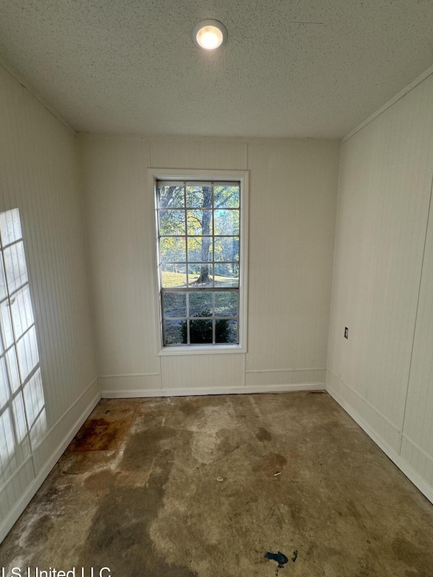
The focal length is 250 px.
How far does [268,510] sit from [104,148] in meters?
3.28

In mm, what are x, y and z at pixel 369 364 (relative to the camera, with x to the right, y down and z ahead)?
(1366, 686, 2264)

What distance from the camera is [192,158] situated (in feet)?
8.67

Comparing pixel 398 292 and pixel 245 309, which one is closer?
pixel 398 292

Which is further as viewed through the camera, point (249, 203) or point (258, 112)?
point (249, 203)

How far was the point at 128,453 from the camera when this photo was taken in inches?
80.4

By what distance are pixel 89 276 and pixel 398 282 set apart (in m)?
2.82

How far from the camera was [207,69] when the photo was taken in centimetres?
164

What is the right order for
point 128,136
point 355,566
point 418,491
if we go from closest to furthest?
point 355,566, point 418,491, point 128,136

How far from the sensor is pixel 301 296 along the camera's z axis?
2.88 metres

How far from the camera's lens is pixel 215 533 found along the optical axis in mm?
1431

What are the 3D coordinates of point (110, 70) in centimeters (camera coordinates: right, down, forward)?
(-67, -137, 164)

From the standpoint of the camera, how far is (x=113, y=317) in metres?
2.76

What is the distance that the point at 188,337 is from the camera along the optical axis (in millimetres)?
2966

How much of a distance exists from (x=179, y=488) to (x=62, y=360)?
4.44ft

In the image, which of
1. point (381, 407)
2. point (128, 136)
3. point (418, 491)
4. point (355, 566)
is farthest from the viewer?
point (128, 136)

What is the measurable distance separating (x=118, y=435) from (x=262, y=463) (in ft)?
4.20

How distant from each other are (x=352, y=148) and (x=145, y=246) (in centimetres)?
227

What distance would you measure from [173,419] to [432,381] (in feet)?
6.95

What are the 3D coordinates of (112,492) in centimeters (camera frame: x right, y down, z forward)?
(-71, 139, 169)

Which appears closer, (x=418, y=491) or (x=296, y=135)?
(x=418, y=491)

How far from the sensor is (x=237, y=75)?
1698 millimetres

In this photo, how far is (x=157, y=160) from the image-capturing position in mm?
2607
